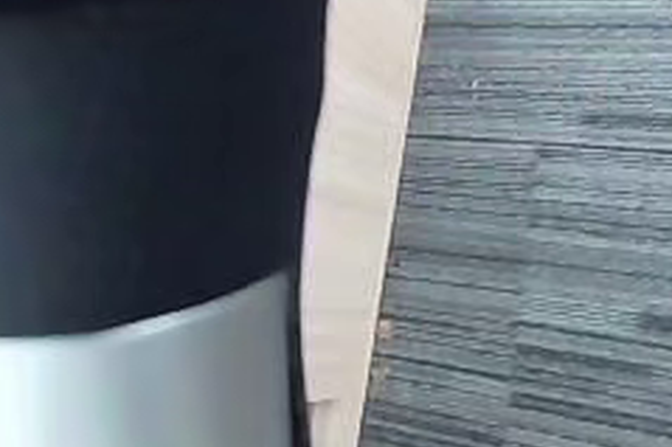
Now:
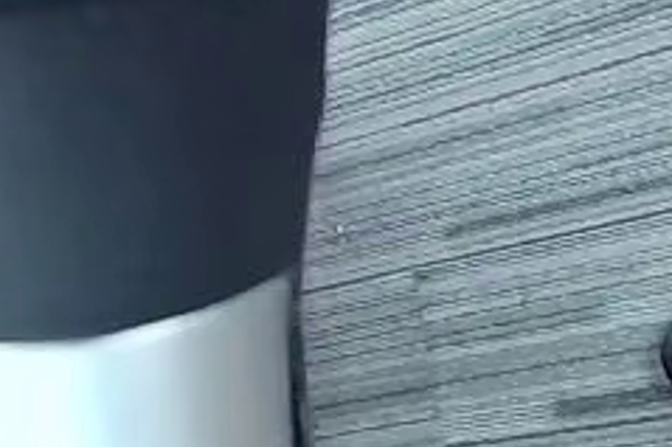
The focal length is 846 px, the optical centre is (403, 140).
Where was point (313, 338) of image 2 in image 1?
[419, 184]
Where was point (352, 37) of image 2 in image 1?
out of view
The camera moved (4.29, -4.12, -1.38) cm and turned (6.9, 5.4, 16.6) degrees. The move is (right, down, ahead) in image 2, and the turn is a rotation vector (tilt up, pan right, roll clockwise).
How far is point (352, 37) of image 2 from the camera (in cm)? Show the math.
Same point in image 1: out of view, so can't triangulate
Depth ≈ 74.5 cm
